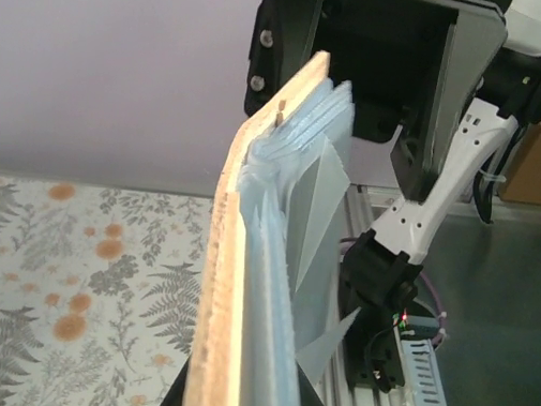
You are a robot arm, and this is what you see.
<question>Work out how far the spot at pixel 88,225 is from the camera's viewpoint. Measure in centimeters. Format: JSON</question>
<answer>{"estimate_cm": 74.3}</answer>
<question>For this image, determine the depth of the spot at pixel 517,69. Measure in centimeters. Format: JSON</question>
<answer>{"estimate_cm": 47.6}</answer>
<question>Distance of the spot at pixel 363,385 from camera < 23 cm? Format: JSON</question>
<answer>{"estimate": false}</answer>
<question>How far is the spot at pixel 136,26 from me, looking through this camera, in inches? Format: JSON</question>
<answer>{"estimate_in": 27.9}</answer>
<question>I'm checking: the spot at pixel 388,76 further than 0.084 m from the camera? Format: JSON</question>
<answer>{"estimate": true}</answer>
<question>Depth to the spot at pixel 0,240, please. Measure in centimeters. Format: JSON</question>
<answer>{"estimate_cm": 69.2}</answer>
